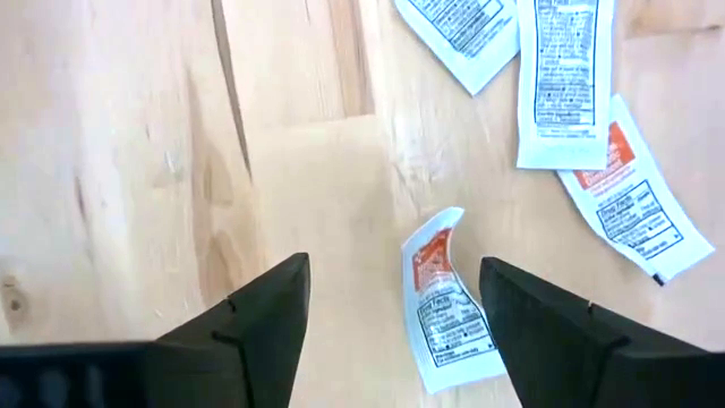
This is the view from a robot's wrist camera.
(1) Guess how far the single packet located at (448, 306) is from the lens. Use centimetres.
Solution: 12.7
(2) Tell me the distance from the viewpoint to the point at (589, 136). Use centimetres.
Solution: 12.2
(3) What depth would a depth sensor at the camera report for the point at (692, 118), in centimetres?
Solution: 12.6
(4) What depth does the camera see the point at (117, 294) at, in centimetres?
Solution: 12.2
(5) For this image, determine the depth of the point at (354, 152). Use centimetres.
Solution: 12.2
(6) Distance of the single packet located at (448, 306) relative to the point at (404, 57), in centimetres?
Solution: 8.5
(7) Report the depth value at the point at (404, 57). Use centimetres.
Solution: 12.0
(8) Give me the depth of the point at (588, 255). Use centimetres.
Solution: 12.8
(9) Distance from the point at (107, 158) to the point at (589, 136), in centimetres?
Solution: 15.9
